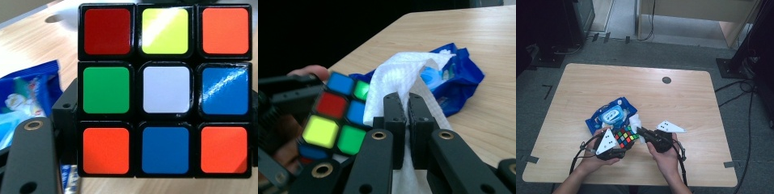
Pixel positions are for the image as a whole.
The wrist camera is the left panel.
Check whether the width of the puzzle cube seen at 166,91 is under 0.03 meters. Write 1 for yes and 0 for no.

0

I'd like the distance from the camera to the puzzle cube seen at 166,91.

7.0 centimeters

